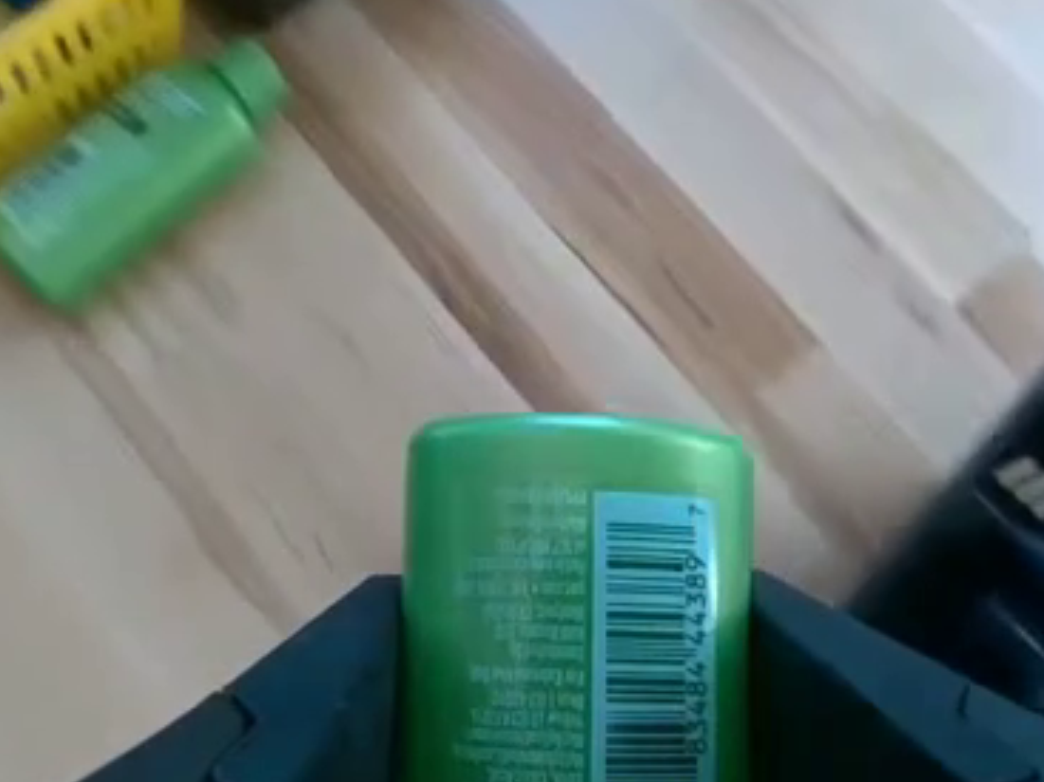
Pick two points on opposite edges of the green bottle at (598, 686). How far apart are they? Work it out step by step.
Actual span ≈ 3.3 cm
Edge pixels: (402, 686), (743, 686)
Span in the image = 743 − 402 = 341 px
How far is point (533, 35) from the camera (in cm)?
32.3
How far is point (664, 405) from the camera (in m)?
0.286
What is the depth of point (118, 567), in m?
0.253
